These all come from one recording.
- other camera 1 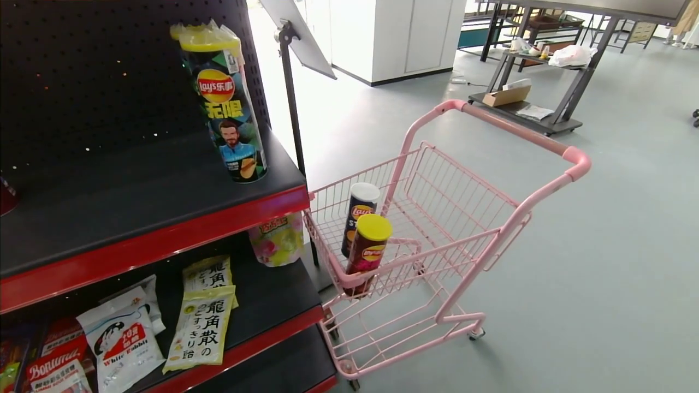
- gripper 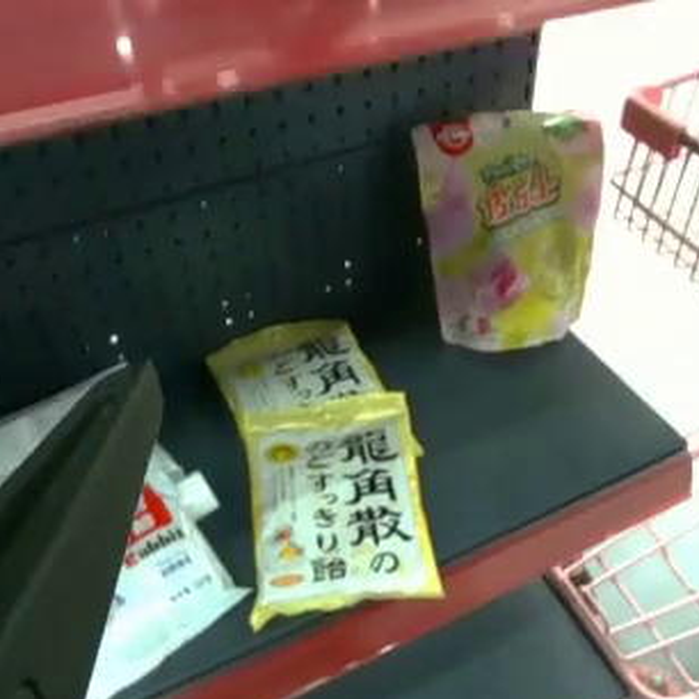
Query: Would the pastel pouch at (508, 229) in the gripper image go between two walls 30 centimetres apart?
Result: yes
